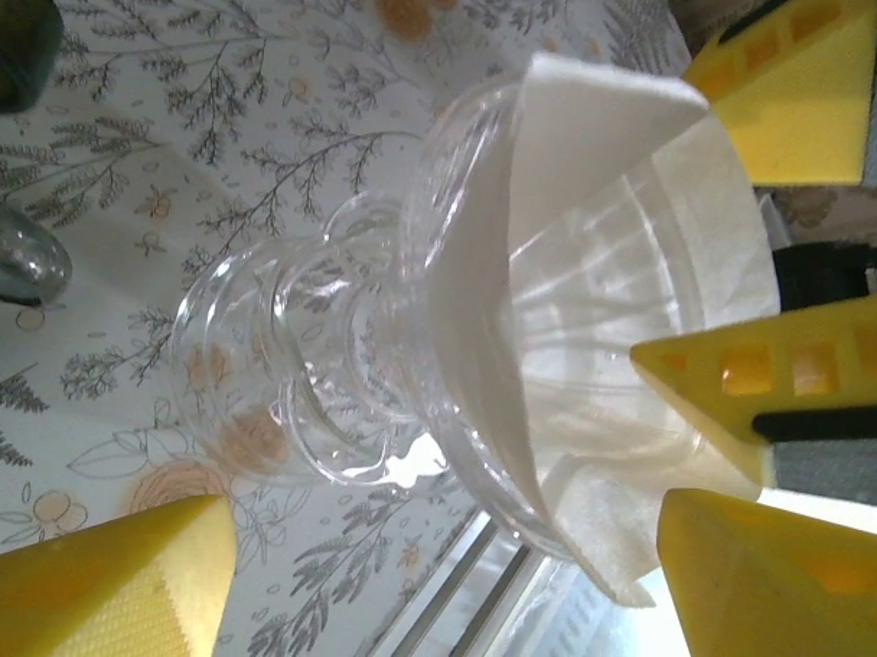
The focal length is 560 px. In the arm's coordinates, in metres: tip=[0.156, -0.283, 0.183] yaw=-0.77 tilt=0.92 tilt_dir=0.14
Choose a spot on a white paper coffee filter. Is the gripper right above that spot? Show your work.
White paper coffee filter: at (605, 182)
Going straight down, the gripper lands at: (181, 474)
Error right in the image ≈ 0.055 m
Error up in the image ≈ 0.077 m
Image right, in the arm's axes = (cos(yaw), sin(yaw)) = (cos(-0.77), sin(-0.77)) = (0.718, -0.696)
Image up, in the arm's axes = (-sin(yaw), cos(yaw)) = (0.696, 0.718)
Move = error right × image right + error up × image up = 0.055 × (0.718, -0.696) + 0.077 × (0.696, 0.718) = (0.093, 0.017) m
New position = tip + move = (0.156, -0.283) + (0.093, 0.017) = (0.249, -0.266) m
Distance to move = √(0.093² + 0.017²) = 0.095 m
Lined up (within 0.02 m)? 0.095 ≥ 0.02, so no
